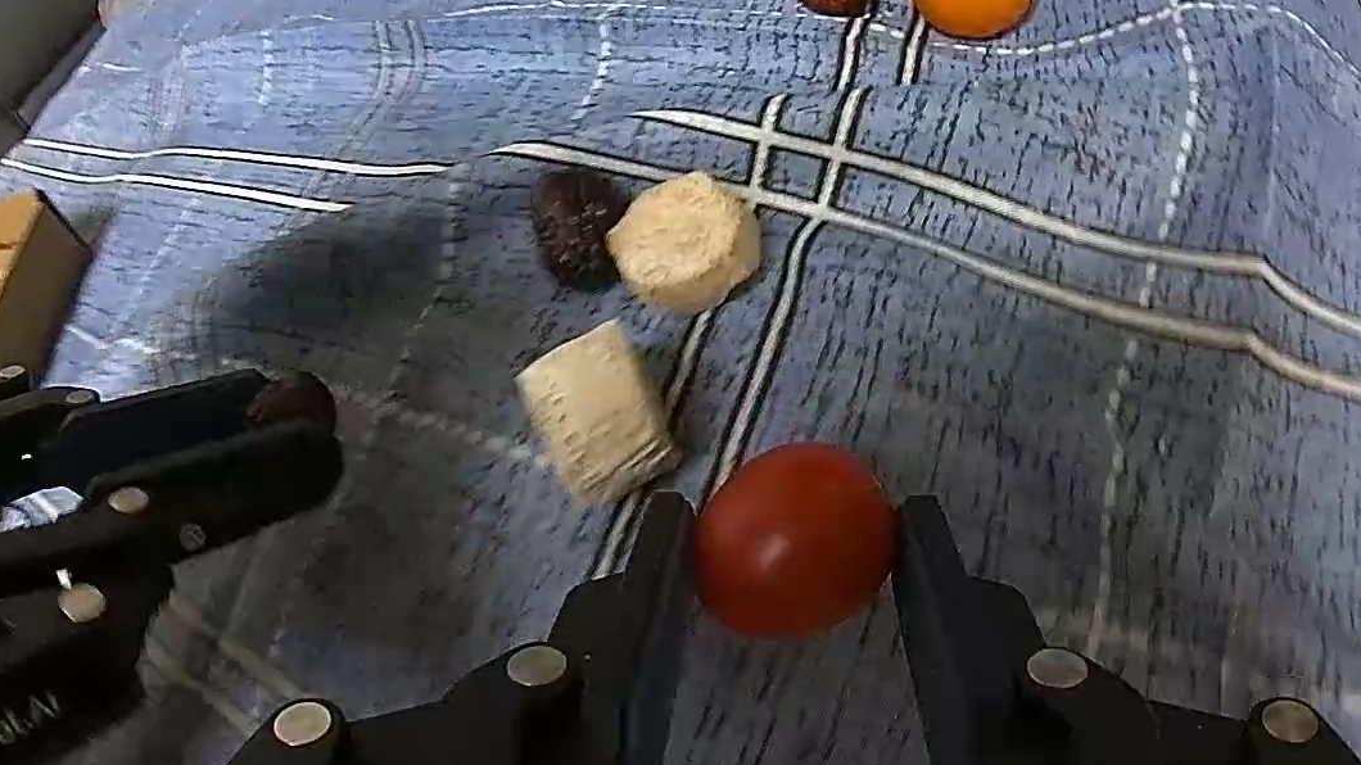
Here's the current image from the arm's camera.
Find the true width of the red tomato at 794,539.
The red tomato at 794,539: about 2.9cm.
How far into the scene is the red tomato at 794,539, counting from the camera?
10.4cm from the camera.
